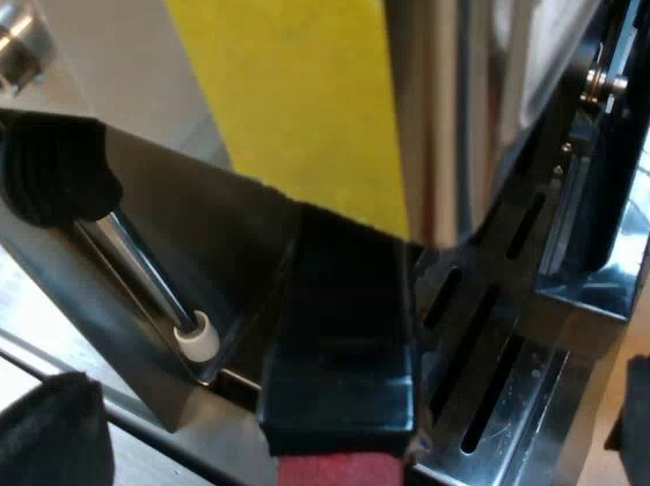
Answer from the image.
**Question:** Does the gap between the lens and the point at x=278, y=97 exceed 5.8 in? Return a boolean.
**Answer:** false

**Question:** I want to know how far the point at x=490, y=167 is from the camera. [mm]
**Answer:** approx. 80 mm

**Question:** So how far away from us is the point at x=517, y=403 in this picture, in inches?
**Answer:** approx. 9.5 in

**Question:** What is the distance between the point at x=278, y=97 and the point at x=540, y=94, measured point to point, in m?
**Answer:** approx. 0.032 m

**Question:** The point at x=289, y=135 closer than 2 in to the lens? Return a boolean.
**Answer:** false

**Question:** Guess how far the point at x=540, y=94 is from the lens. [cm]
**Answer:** approx. 8.4 cm

